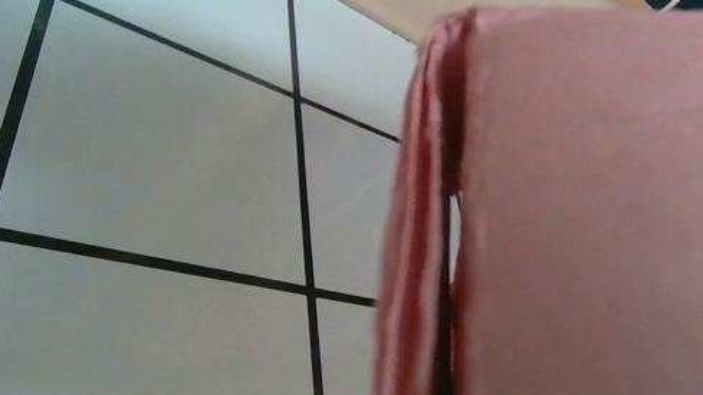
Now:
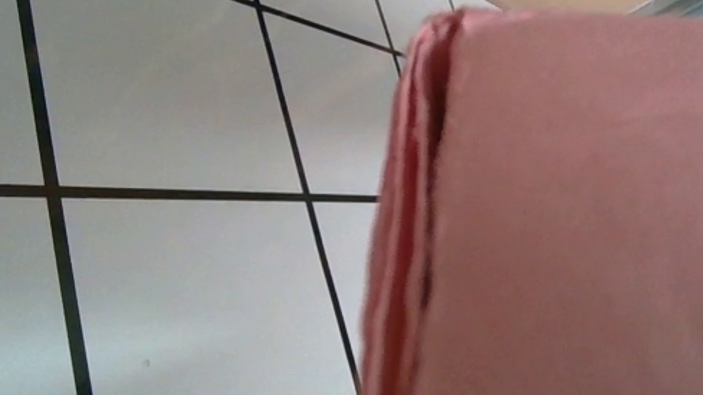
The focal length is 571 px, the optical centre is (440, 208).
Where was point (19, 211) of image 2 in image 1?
[289, 304]
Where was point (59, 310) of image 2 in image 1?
[310, 389]
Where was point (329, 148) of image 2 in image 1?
hidden
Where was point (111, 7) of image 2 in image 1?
[352, 157]
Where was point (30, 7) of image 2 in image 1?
[304, 155]
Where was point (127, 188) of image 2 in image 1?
[359, 296]
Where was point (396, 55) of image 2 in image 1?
hidden
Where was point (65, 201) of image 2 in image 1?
[318, 300]
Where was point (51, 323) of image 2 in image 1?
out of view
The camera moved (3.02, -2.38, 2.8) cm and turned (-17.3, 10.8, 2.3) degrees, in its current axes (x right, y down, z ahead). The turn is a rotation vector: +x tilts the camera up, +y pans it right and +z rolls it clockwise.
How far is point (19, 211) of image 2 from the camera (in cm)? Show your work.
In image 1: (289, 304)
Lens distortion: small
Corrected for the turn = (289, 304) rotated by (17.3, -10.8, -2.3) degrees = (168, 139)
Parallax in x = 168 - 19 = 149 px
Pixels from centre = 168 - 440 = -272 px
Depth = (focal length × move right - pixels from centre × move ahead) / parallax = (571 × 3.02 - (-272) × 2.8) / 149 = (1724.42 - (-761.6)) / 149 = 2486.02 / 149 = 16.7 cm
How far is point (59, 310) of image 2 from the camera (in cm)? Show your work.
In image 1: (310, 389)
Lens distortion: small
Corrected for the turn = (310, 389) rotated by (17.3, -10.8, -2.3) degrees = (204, 223)
Parallax in x = 204 - 59 = 145 px
Pixels from centre = 204 - 440 = -236 px
Depth = (focal length × move right - pixels from centre × move ahead) / parallax = (571 × 3.02 - (-236) × 2.8) / 145 = (1724.42 - (-660.8)) / 145 = 2385.22 / 145 = 16.4 cm
